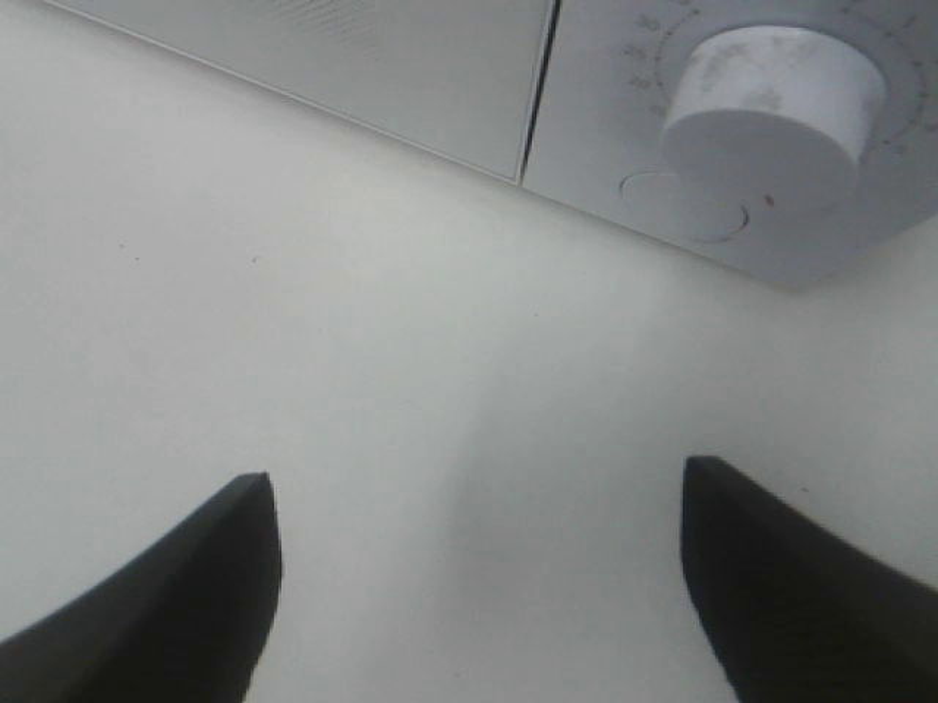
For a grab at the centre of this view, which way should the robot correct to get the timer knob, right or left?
right
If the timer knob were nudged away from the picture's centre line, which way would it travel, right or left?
right
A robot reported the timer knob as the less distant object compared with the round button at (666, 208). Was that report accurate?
yes
